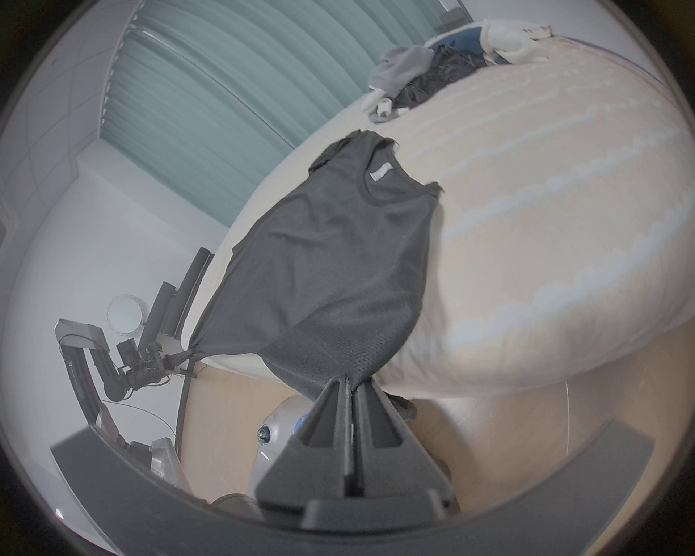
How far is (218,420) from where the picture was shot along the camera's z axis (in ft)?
3.390

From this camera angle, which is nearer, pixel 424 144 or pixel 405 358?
pixel 405 358

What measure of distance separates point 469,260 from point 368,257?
85 mm

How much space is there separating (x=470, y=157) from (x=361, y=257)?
0.160m

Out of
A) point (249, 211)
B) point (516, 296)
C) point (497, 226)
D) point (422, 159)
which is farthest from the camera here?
point (249, 211)

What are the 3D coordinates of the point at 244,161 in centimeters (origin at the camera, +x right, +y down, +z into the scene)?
(-108.7, -123.4, 163.3)

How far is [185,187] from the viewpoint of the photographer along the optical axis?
5.813ft

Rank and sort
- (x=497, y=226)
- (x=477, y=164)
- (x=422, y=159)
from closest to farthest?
(x=497, y=226), (x=477, y=164), (x=422, y=159)

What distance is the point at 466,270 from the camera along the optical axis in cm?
11.5

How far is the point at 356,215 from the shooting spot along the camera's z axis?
215 millimetres

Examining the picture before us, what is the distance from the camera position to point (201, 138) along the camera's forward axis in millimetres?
1327

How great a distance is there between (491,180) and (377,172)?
0.157 meters

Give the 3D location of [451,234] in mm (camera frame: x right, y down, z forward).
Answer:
(82, -34, 133)

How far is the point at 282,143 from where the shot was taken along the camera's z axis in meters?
1.492

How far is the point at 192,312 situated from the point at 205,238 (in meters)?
2.011

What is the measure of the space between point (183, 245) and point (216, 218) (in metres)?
0.622

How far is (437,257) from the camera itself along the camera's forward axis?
0.437ft

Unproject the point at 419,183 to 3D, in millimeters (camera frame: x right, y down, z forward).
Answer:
(78, -102, 182)

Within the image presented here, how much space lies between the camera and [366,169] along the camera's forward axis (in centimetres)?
26.4

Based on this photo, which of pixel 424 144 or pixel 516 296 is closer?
pixel 516 296

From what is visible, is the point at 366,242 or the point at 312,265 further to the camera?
the point at 312,265

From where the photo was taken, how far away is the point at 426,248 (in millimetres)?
137

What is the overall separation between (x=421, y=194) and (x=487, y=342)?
138 millimetres
